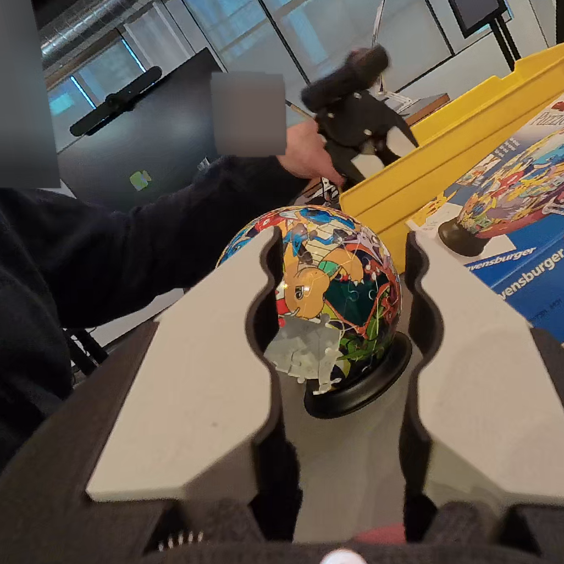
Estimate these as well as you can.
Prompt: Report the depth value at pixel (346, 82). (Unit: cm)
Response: Looks like 40.0cm.

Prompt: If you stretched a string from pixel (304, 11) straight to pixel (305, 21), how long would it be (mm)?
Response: 99mm

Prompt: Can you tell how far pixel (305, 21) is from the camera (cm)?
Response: That's 473.4cm.

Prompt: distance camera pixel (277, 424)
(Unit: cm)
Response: About 7.6cm.

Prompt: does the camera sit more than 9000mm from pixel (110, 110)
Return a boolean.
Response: False

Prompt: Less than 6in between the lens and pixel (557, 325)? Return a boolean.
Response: False

